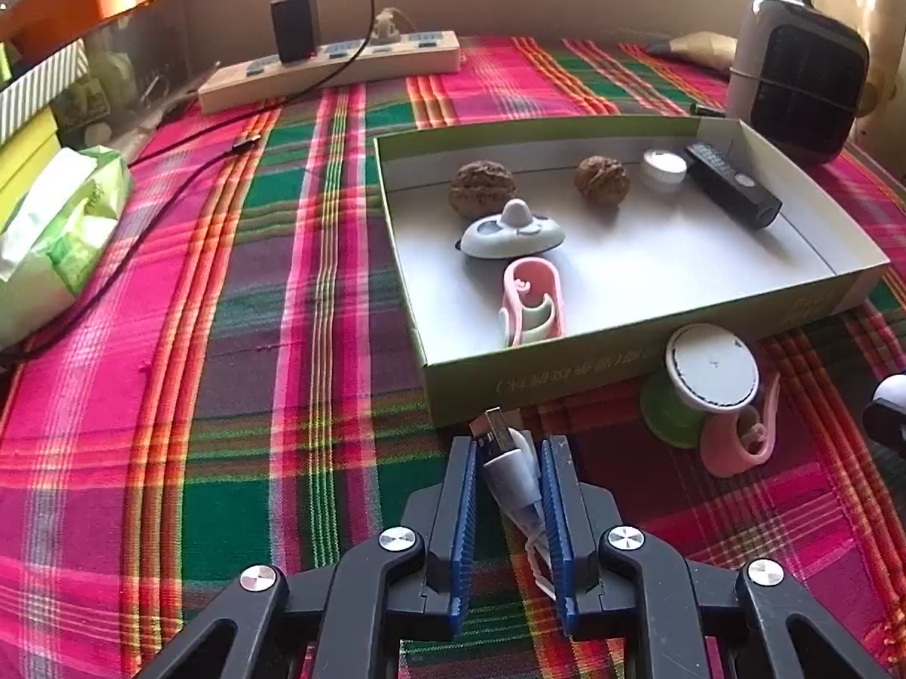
(1) From the camera's point of view, which is nearer: the shallow green box or the black remote?
Solution: Should be the shallow green box.
(2) What's the physical length of the grey spinner, in inches?
Solution: Estimated 1.6 in.
(3) Of the white cap and the pink clip, which one is farther from the camera?
Solution: The white cap sits farther back.
(4) Please tell me whether the grey spinner or the white USB plug is farther from the camera.
Solution: The grey spinner, I'd say.
